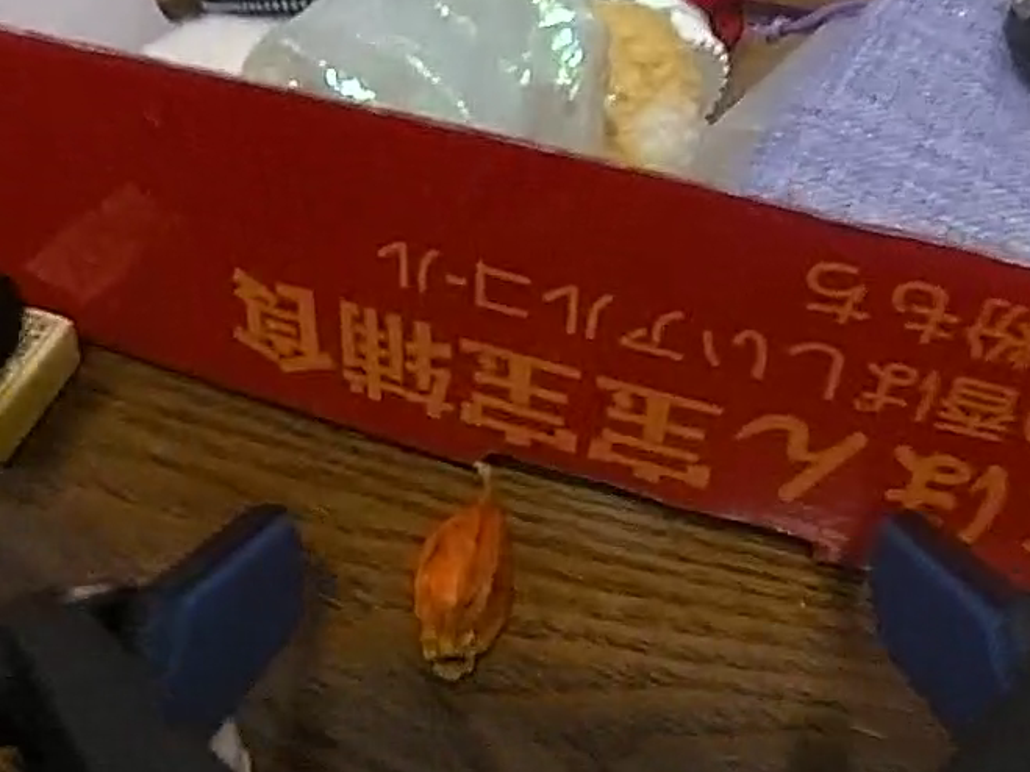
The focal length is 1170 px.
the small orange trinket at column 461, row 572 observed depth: 17.1 centimeters.
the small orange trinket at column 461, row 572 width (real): 1.5 centimeters.
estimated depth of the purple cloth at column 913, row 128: 21.4 centimeters.
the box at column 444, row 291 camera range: 17.5 centimeters.
